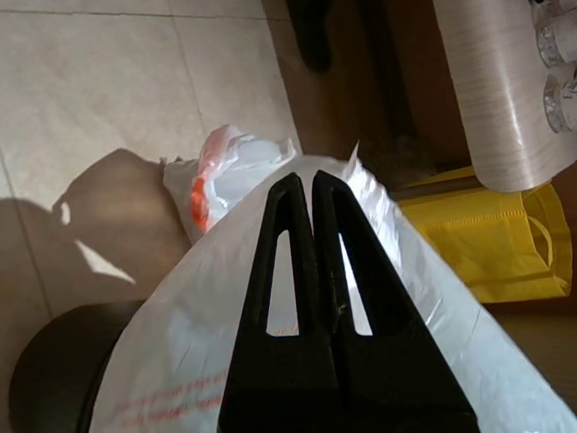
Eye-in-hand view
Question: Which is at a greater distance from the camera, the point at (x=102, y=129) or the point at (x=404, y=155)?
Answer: The point at (x=404, y=155).

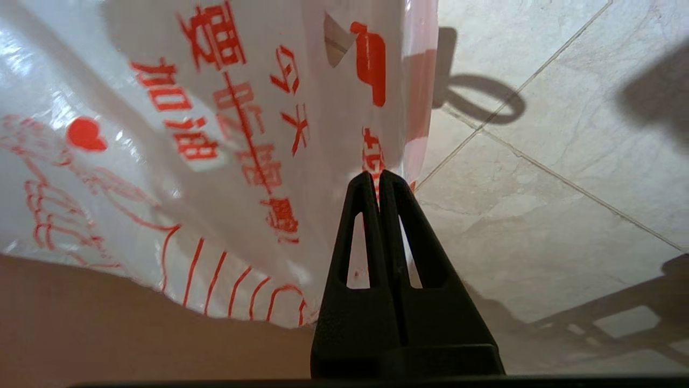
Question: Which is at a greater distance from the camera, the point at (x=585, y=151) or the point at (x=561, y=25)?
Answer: The point at (x=585, y=151).

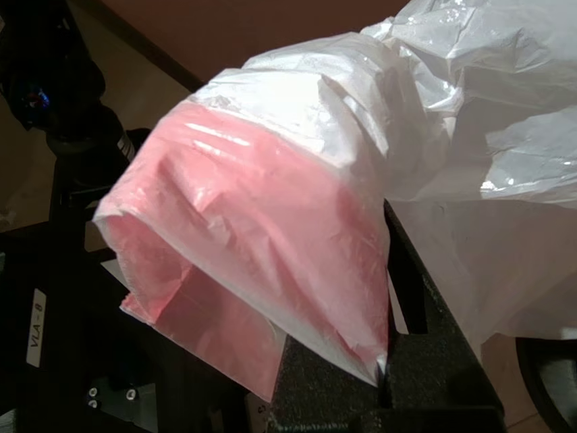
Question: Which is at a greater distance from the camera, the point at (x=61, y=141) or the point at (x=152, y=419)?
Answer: The point at (x=61, y=141).

